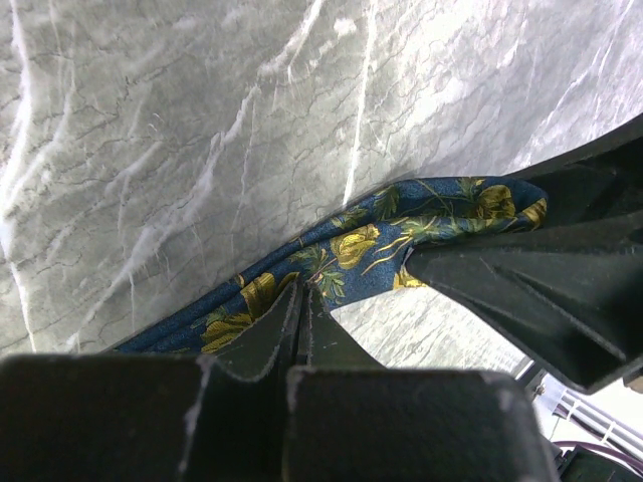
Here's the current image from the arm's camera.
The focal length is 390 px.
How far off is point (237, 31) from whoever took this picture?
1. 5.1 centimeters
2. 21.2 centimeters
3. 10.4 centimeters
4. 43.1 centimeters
3.
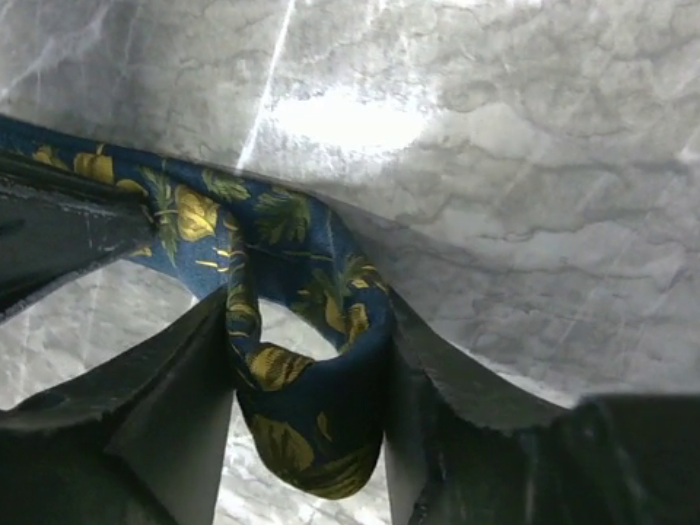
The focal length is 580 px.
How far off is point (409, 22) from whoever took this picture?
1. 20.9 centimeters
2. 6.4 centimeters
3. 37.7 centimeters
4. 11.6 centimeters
4.
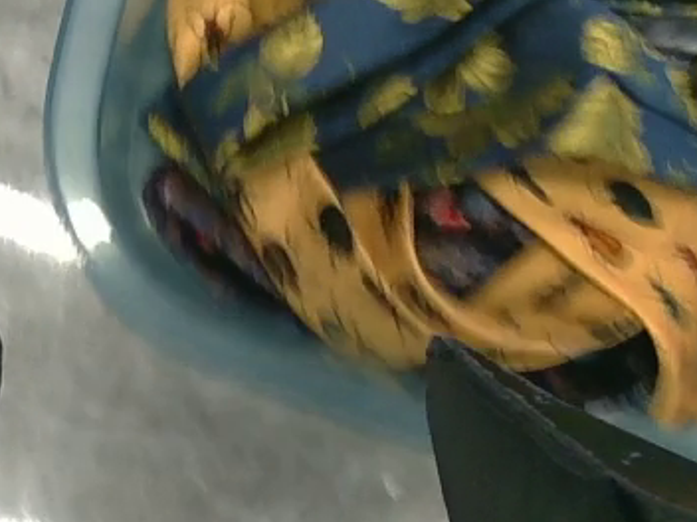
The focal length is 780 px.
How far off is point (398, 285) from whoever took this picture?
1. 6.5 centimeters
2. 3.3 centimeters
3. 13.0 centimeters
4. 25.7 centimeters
4.
